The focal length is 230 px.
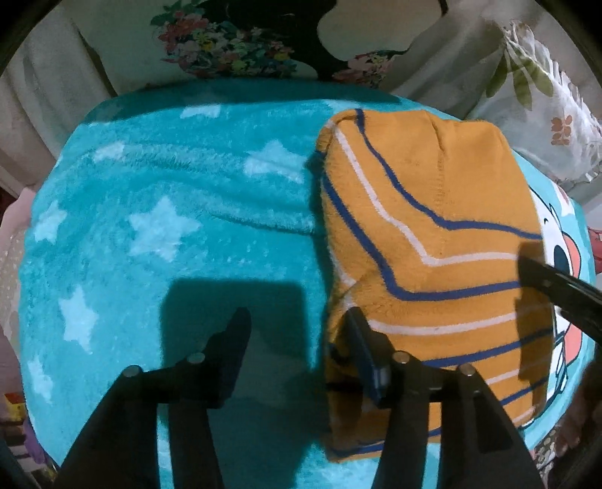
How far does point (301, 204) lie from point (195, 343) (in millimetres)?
116

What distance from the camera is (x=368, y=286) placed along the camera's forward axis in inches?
4.28

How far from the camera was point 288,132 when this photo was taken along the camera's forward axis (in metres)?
0.180

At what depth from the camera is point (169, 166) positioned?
0.517 feet

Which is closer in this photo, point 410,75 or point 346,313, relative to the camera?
point 346,313

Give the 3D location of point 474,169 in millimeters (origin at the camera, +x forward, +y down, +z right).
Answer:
(126, -62, 131)

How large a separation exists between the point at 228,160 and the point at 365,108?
0.152 meters

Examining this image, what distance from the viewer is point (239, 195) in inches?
6.11

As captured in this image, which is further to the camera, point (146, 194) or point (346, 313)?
point (146, 194)

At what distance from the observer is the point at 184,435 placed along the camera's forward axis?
38mm

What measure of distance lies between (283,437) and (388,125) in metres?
0.223

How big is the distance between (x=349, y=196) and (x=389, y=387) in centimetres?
9.4

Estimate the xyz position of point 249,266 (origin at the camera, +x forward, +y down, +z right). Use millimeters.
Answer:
(145, 10, -31)

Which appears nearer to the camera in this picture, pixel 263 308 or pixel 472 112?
pixel 263 308

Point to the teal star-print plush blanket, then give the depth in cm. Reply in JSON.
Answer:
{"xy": [169, 211], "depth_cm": 14.9}

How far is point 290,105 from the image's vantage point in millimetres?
190

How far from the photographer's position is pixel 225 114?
182mm

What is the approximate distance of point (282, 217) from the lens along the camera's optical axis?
0.494ft
